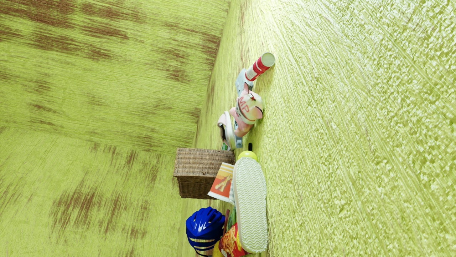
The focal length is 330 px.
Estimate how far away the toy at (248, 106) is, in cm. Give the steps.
Edge pixels: (257, 93), (234, 134)
Physical size across the line of sight ≈ 16.4 cm
Size in pixels = √((257 - 234)² + (134 - 93)²) = 47 px
Depth = focal length · physical size / size in pixels = 330 · 16.4 / 47 = 115.1 cm
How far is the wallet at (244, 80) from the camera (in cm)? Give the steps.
Edge pixels: (244, 68), (237, 96)
Physical size across the line of sight ≈ 12.1 cm
Size in pixels = √((244 - 237)² + (96 - 68)²) = 29 px
Depth = focal length · physical size / size in pixels = 330 · 12.1 / 29 = 137.7 cm
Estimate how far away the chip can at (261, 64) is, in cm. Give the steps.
Edge pixels: (245, 77), (273, 55)
Physical size across the line of sight ≈ 12.9 cm
Size in pixels = √((273 - 245)² + (77 - 55)²) = 36 px
Depth = focal length · physical size / size in pixels = 330 · 12.9 / 36 = 118.2 cm
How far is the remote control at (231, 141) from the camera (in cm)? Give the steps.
Edge pixels: (230, 130), (232, 150)
Physical size across the line of sight ≈ 8.8 cm
Size in pixels = √((232 - 230)² + (150 - 130)²) = 20 px
Depth = focal length · physical size / size in pixels = 330 · 8.8 / 20 = 145.2 cm
